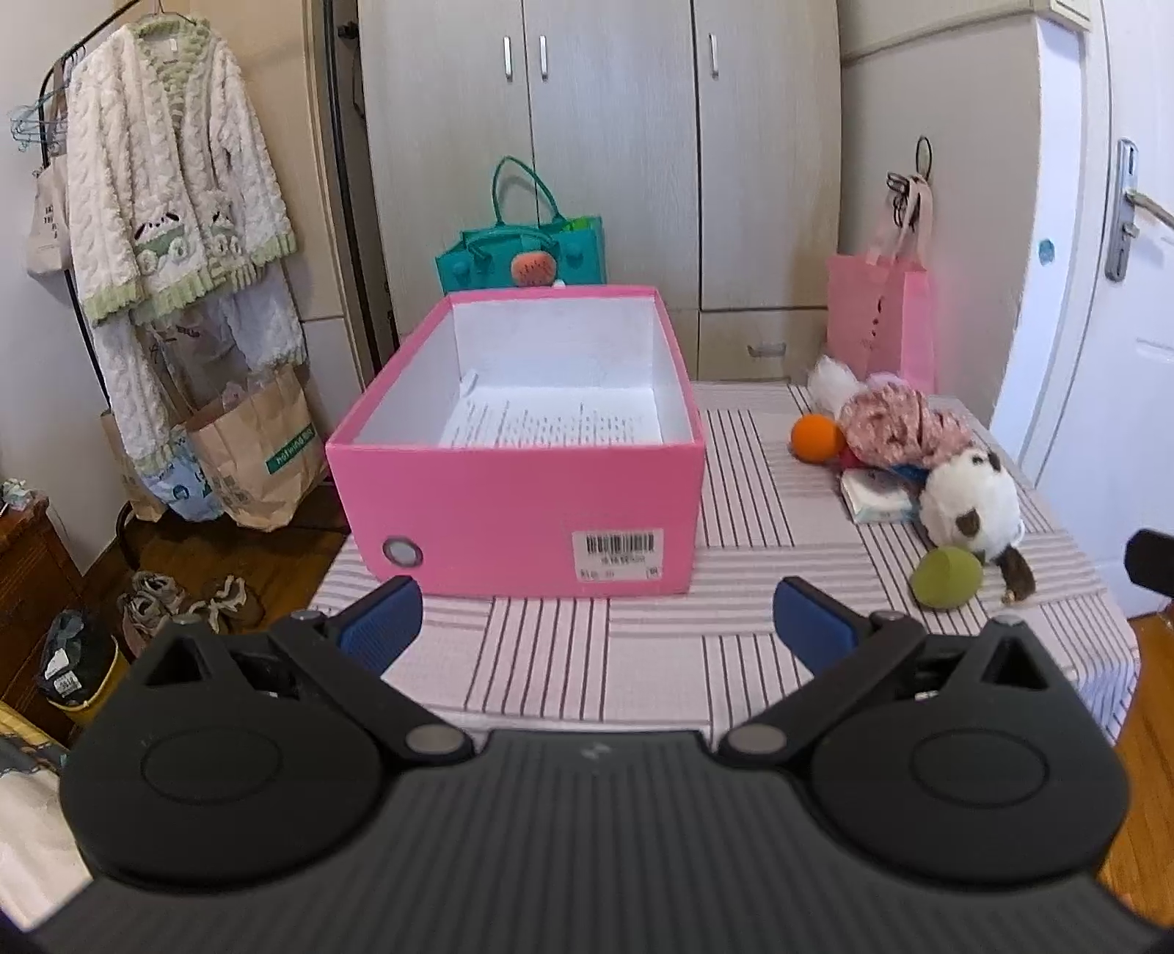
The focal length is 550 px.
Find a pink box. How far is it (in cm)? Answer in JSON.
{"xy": [564, 485], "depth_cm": 27.8}
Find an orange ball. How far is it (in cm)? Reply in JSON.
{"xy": [817, 439], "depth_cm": 42.0}
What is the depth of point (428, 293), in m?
1.165
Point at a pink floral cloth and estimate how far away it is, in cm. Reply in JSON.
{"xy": [890, 425], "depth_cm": 34.9}
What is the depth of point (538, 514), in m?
0.289
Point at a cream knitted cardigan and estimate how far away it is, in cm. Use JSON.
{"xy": [177, 210], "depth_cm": 76.1}
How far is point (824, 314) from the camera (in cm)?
125.6
